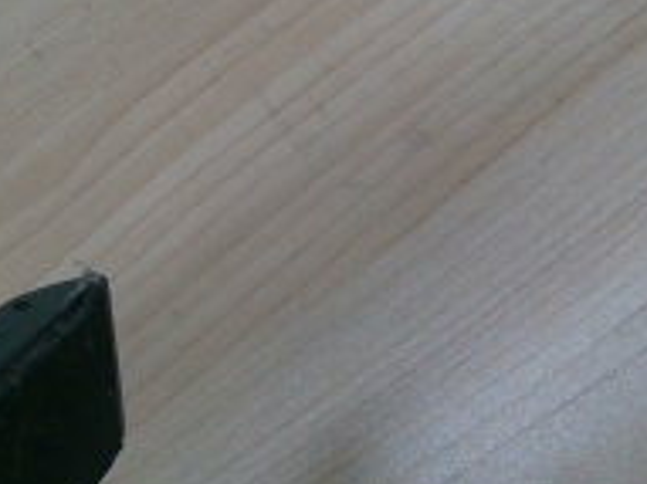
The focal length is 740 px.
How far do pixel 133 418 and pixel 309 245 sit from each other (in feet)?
0.164

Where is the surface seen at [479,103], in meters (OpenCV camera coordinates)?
(0.033, -0.029, 0.155)

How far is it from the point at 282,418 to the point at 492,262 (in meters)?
0.050

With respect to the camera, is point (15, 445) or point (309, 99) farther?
point (309, 99)

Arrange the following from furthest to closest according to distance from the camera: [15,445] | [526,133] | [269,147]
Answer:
1. [269,147]
2. [526,133]
3. [15,445]

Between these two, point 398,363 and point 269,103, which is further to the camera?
point 269,103

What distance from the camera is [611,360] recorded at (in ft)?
0.407

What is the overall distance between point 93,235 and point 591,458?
0.389ft

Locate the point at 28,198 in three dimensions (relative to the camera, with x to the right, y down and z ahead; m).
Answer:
(-0.072, -0.011, 0.186)

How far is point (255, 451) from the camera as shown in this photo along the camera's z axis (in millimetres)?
139

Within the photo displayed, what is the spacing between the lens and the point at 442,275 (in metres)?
0.141

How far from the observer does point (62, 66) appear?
203 millimetres

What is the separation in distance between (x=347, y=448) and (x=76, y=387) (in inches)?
2.33

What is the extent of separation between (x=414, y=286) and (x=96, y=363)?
0.067 meters

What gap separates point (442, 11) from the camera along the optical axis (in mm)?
169

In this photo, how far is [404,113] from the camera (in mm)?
161

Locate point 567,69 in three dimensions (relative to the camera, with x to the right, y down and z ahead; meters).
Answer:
(0.051, -0.036, 0.152)

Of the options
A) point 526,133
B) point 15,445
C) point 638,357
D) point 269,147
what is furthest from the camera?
point 269,147

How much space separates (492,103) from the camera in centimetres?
15.4

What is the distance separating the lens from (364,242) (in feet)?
0.493

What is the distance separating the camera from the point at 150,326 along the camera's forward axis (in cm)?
15.8

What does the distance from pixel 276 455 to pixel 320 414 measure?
11 mm

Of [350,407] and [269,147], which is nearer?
[350,407]
